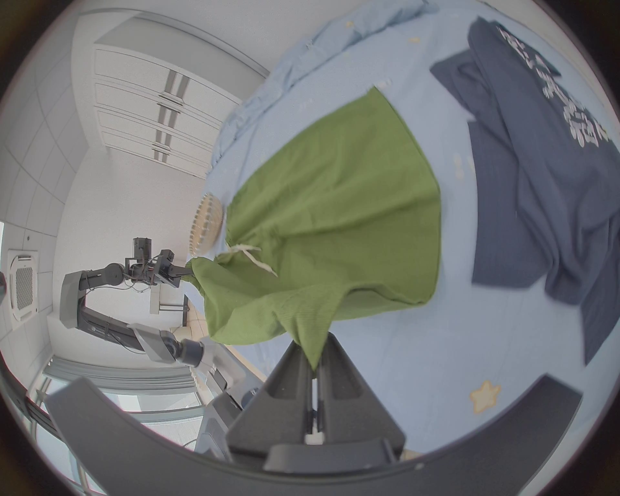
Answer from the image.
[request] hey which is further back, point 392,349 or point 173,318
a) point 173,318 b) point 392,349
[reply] a)
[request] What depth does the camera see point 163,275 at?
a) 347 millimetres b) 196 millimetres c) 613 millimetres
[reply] a)
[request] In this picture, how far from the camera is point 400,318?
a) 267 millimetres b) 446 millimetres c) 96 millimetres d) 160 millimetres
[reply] d)
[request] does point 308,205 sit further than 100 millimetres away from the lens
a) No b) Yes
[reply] b)
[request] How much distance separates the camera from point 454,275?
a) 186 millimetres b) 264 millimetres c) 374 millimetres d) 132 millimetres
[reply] d)
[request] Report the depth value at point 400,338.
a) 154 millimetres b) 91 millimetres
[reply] a)
